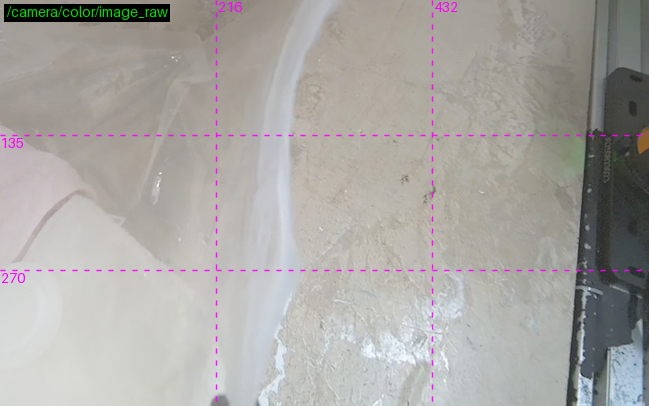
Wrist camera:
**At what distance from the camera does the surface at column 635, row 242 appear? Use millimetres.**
350 millimeters

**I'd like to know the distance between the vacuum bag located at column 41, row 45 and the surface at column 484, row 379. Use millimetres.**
429 millimeters

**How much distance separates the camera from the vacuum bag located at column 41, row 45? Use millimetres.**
316 millimeters

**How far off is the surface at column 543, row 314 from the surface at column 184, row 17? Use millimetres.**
372 millimeters

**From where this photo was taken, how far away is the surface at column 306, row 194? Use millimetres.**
315 millimeters

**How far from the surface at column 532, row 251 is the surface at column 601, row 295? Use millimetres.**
50 millimeters

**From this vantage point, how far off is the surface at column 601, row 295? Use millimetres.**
335 millimeters

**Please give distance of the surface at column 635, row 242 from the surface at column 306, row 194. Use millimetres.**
241 millimeters

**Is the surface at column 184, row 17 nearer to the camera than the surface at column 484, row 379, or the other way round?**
the surface at column 484, row 379

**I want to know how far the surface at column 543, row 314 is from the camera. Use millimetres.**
319 millimeters

